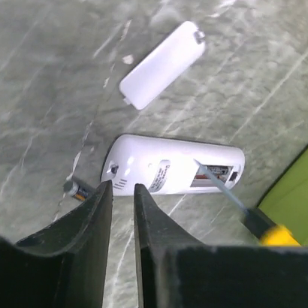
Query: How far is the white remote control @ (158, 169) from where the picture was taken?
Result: 208 mm
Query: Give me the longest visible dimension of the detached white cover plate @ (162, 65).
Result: 62 mm
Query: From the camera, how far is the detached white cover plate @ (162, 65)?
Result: 185 mm
